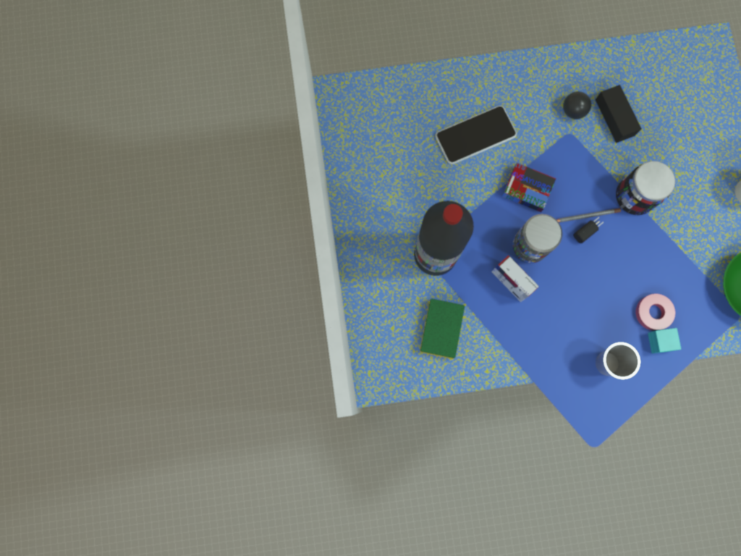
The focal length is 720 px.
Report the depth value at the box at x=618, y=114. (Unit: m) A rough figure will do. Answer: 1.5
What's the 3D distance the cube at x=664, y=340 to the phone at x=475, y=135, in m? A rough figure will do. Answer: 0.6
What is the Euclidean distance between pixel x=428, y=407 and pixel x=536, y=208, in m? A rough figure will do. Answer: 1.0
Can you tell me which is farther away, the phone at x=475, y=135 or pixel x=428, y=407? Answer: pixel x=428, y=407
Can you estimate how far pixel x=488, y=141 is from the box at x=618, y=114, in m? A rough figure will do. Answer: 0.3
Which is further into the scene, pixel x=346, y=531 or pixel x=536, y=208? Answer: pixel x=346, y=531
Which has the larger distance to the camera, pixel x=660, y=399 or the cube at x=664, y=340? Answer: pixel x=660, y=399
